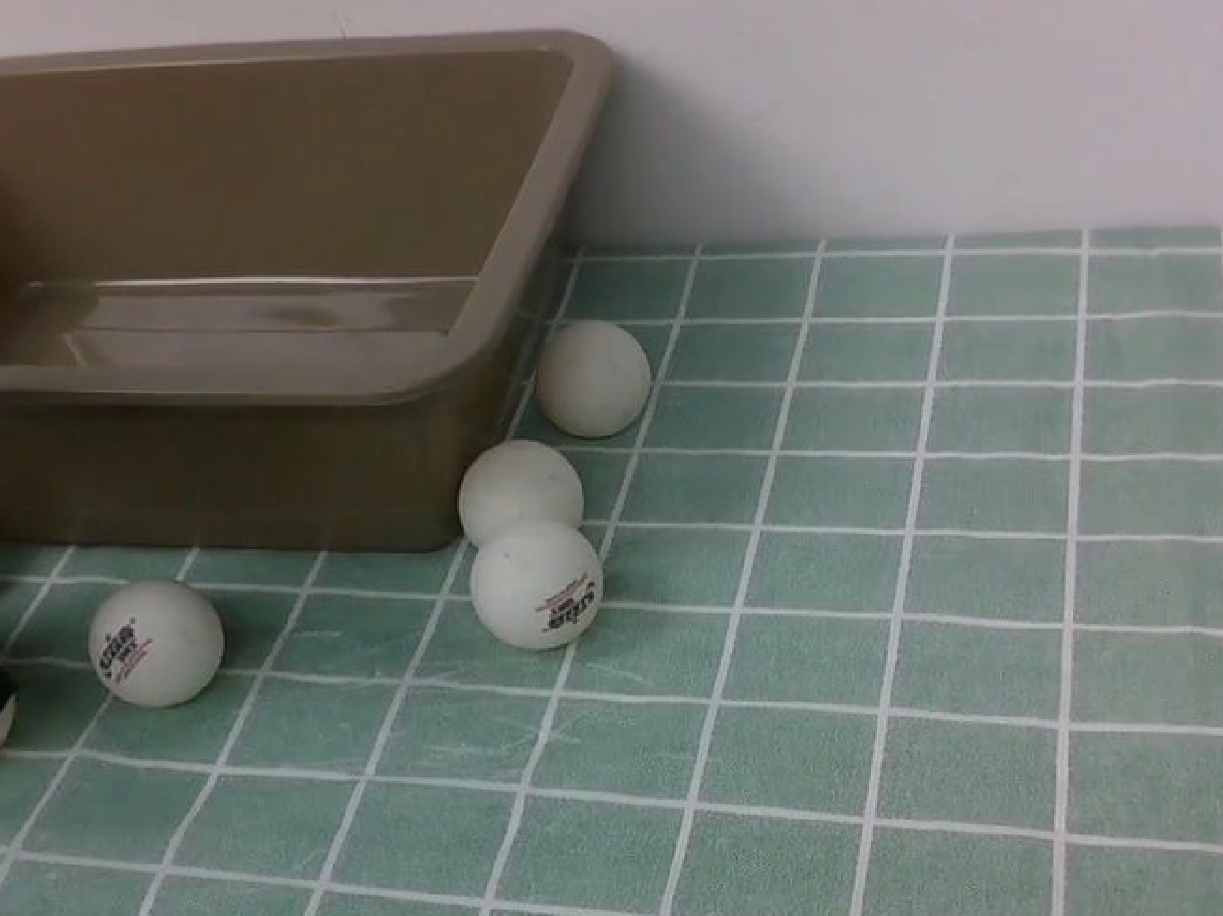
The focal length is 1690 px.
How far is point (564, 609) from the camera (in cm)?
50.5
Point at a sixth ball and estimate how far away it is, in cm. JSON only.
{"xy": [596, 375], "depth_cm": 57.8}
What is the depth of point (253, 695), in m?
0.53
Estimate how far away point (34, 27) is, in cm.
69.4
